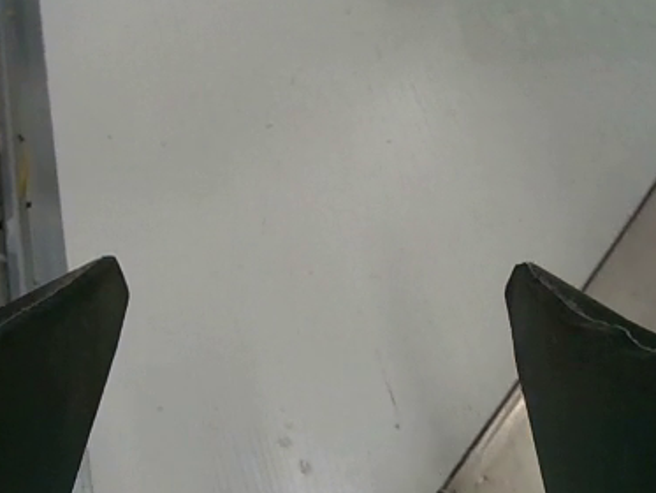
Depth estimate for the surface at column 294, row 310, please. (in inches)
14.2
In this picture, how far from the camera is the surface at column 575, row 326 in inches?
4.3
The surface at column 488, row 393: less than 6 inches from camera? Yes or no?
no
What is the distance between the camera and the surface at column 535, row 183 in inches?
14.1
